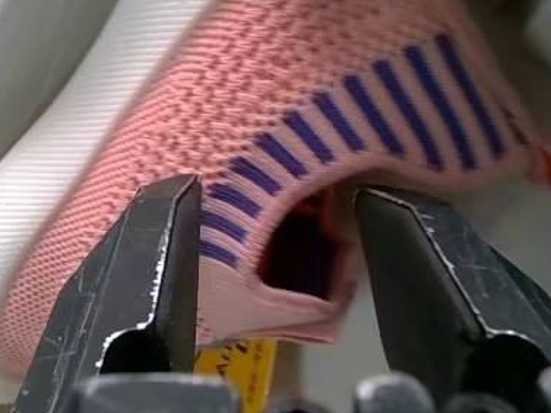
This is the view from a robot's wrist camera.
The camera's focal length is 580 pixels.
[request] the pink sneaker seen at (255, 102) vs the spot at (478, 250), which is further away
[reply] the pink sneaker seen at (255, 102)
[request] the spot at (312, 145) vs the spot at (456, 269), which is further away
[reply] the spot at (312, 145)
[request] the spot at (29, 399) vs the spot at (205, 75), which is further away
[reply] the spot at (205, 75)
[request] the spot at (420, 282) vs the spot at (9, 29), which is further away
[reply] the spot at (9, 29)
[request] How far is it from the spot at (312, 145) over to the pink sneaker seen at (255, 102)? In cm, please.
[reply] 1.2 cm
[request] How far are the spot at (9, 29) and the spot at (205, 75) from each other? In cm, please.
[reply] 4.7 cm
